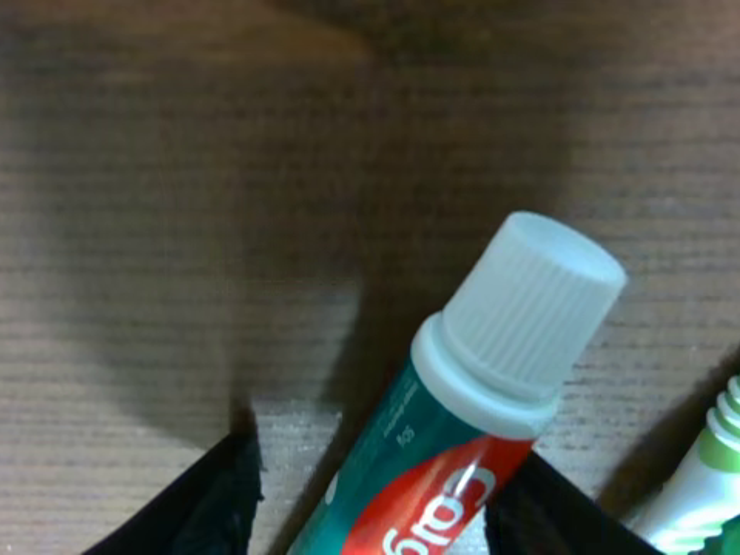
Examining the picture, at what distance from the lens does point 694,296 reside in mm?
80

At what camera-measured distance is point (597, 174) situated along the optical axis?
0.070 meters

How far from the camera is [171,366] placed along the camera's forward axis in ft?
0.276

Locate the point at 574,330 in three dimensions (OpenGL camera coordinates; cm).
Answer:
(2.5, -0.6, -6.1)

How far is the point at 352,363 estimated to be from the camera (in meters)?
0.084

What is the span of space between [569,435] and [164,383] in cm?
7.5

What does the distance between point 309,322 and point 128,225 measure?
0.030 metres

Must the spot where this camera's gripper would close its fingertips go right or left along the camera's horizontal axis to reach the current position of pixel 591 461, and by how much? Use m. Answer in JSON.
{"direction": "right", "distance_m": 0.047}

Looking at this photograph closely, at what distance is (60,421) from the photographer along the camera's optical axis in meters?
0.090

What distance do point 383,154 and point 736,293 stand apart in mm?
61

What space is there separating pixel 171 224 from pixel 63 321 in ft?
0.088

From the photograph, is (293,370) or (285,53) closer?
(285,53)

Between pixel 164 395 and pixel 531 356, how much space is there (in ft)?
0.206

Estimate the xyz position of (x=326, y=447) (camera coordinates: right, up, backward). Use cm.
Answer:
(-0.8, -3.2, -9.4)

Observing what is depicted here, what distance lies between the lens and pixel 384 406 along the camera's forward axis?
0.072 meters

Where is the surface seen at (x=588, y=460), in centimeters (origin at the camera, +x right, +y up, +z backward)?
(4.2, -3.6, -9.8)

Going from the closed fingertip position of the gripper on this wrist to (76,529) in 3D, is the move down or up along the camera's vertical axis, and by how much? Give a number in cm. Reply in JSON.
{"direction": "down", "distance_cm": 2.1}

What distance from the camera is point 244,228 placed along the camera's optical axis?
7.2 cm

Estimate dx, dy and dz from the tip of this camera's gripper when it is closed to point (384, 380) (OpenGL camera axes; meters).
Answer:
(0.006, 0.016, 0.009)

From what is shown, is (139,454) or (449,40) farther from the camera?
(139,454)

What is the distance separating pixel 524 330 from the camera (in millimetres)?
61

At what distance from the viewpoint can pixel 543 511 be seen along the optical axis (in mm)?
65

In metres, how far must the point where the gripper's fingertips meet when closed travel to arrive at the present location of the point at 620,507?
0.058
